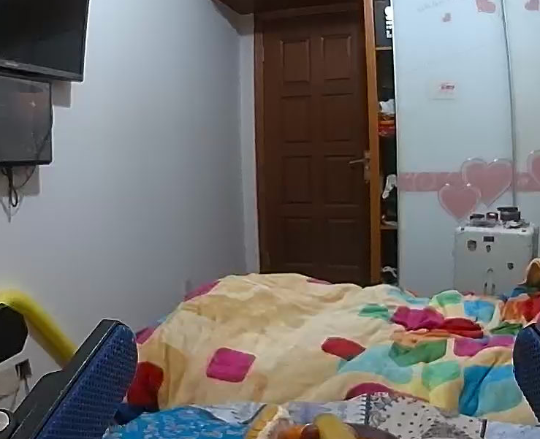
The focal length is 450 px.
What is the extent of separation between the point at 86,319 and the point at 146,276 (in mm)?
466

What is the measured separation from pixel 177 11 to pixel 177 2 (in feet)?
0.172

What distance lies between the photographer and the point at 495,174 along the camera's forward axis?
6.787 ft

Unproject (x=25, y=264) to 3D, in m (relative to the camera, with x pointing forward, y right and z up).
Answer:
(1.436, -0.871, -0.165)

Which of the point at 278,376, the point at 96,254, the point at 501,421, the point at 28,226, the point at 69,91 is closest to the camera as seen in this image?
the point at 501,421

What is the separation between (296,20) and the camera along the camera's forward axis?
116.53 inches

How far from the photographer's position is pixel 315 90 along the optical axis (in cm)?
295.2

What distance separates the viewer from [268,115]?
310.4 centimetres

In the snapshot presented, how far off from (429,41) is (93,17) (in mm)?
1658

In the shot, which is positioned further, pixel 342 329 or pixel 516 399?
pixel 342 329

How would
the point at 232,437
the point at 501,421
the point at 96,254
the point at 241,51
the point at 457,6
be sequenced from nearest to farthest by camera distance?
the point at 232,437
the point at 501,421
the point at 96,254
the point at 457,6
the point at 241,51

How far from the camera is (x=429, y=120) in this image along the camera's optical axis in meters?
2.183

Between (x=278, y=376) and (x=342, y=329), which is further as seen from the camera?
(x=342, y=329)

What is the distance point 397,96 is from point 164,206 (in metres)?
1.342

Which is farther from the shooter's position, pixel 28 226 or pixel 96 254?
pixel 96 254

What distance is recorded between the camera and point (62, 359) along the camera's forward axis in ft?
5.118

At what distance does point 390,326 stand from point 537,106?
1.594 metres

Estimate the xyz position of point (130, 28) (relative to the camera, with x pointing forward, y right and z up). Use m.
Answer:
(1.951, -0.685, 0.893)

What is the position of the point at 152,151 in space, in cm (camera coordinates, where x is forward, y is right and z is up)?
(218.6, -59.0, 33.2)

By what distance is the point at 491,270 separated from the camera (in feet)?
5.827

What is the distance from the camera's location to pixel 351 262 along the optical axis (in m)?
2.955

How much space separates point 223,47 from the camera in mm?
2881

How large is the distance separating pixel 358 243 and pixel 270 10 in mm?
1758
